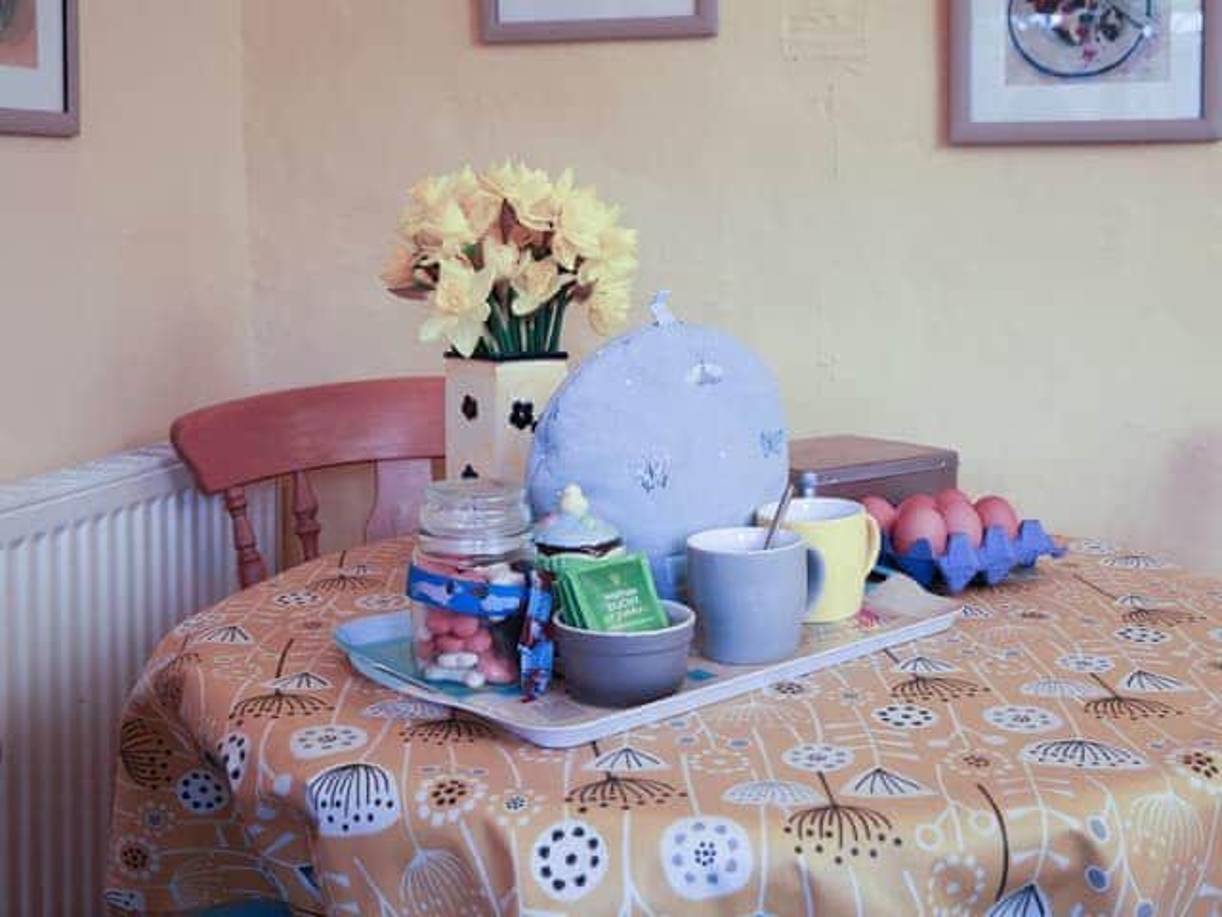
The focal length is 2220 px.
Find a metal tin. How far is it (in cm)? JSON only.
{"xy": [871, 467], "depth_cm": 190.9}
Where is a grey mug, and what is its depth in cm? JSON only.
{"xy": [751, 593], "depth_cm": 150.9}
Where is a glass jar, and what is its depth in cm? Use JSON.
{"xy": [470, 581], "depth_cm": 147.1}
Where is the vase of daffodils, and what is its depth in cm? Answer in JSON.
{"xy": [508, 297], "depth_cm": 172.5}
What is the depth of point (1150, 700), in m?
1.45
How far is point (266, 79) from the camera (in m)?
2.41
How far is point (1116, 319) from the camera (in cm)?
220.8
